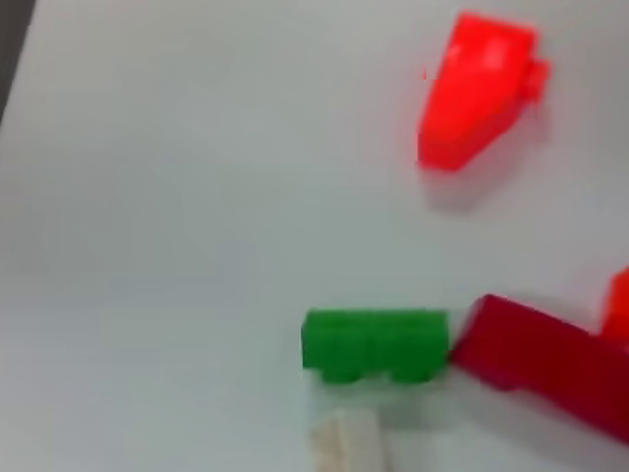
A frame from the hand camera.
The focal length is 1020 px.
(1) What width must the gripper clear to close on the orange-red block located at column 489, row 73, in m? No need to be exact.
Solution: I'd put it at 0.02 m.
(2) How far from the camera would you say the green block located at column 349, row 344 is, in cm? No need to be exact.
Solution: Its depth is about 22 cm.
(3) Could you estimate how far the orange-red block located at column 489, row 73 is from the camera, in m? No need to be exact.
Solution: The depth is 0.23 m.
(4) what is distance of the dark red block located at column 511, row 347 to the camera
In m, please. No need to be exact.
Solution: Roughly 0.22 m.
